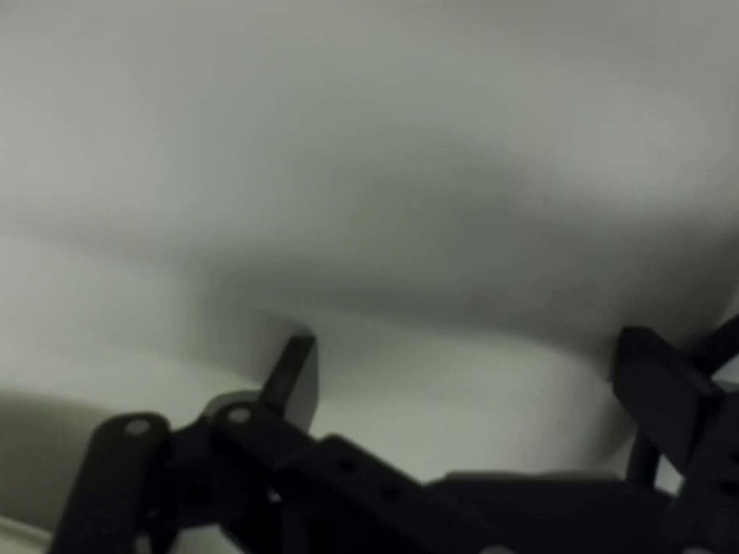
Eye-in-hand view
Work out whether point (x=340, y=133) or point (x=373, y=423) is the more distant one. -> Point (x=373, y=423).
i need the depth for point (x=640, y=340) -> ~149 millimetres.
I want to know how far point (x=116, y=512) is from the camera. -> ~85 millimetres.
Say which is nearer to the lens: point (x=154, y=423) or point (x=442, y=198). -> Point (x=154, y=423).
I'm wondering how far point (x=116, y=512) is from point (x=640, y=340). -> ~128 millimetres.
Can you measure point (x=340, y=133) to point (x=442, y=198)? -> ~31 millimetres.
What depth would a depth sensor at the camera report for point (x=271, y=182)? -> ~142 millimetres.
